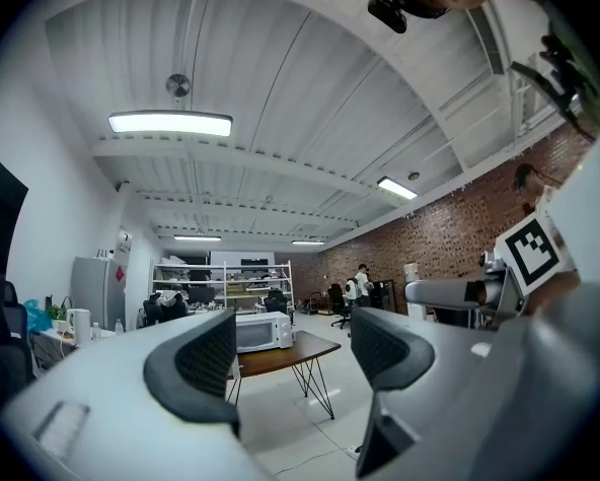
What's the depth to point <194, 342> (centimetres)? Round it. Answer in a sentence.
Measured from the camera, point <194, 342> is 6cm away.
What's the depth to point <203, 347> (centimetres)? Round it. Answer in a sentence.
Measured from the camera, point <203, 347> is 7cm away.
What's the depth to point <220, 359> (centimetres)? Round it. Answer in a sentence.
Measured from the camera, point <220, 359> is 8cm away.
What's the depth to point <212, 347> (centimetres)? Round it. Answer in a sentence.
Measured from the camera, point <212, 347> is 7cm away.
